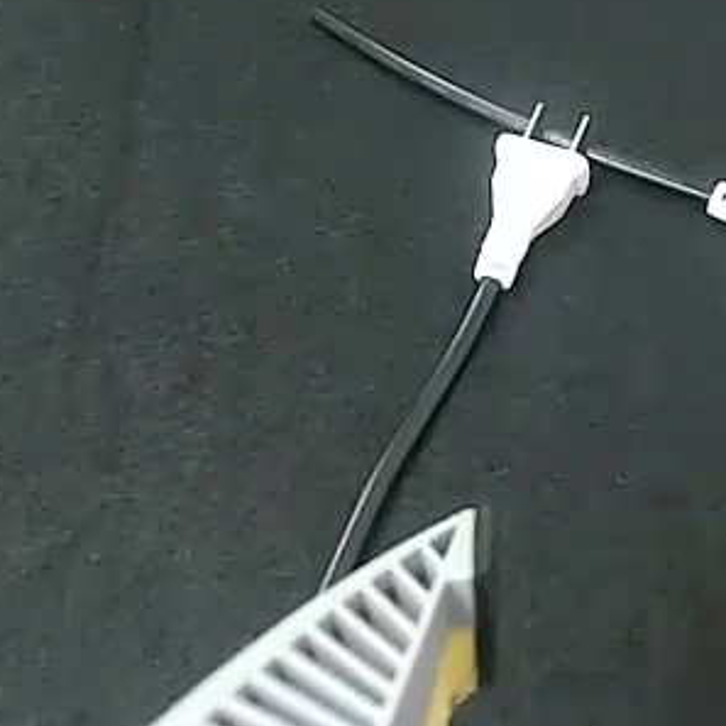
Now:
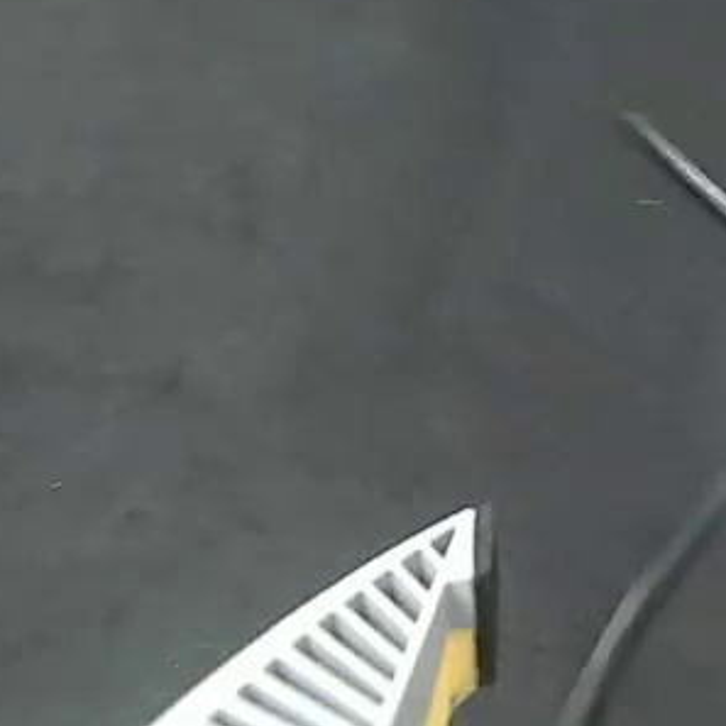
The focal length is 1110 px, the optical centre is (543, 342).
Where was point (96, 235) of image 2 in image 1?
out of view
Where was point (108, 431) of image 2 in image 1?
out of view
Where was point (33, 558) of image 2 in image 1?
out of view
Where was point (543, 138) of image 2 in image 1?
[200, 44]
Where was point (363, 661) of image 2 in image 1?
on the gripper
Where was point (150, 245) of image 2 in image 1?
out of view
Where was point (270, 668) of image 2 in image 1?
on the gripper
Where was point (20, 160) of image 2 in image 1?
out of view
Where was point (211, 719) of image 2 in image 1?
on the gripper
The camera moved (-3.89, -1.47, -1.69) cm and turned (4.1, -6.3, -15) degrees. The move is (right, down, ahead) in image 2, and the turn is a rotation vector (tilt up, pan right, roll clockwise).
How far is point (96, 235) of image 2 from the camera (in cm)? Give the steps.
Match in image 1: out of view, so can't triangulate
Depth ≈ 29.8 cm
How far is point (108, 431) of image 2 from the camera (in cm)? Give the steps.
Match in image 1: out of view, so can't triangulate
Depth ≈ 26.4 cm
